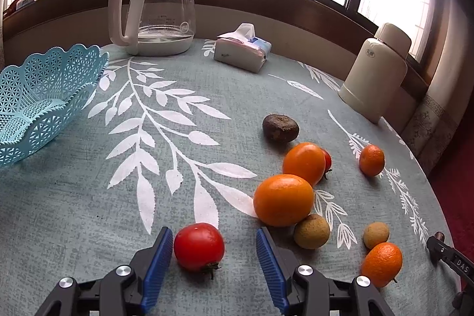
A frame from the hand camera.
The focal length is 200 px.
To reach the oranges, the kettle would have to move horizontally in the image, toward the right.
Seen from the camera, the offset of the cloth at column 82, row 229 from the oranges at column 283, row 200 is 132 mm to the left, 20 mm down and 11 mm back.
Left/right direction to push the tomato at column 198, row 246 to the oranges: right.
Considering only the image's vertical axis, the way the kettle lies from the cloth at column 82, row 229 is up.
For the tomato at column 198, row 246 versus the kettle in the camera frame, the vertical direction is down.
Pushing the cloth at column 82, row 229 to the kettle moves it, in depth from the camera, farther
